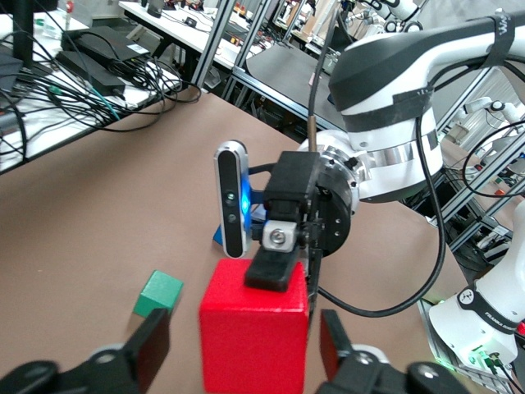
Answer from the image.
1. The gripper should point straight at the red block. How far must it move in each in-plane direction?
Right by 0.5 cm / down by 0.5 cm
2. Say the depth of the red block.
16.6 cm
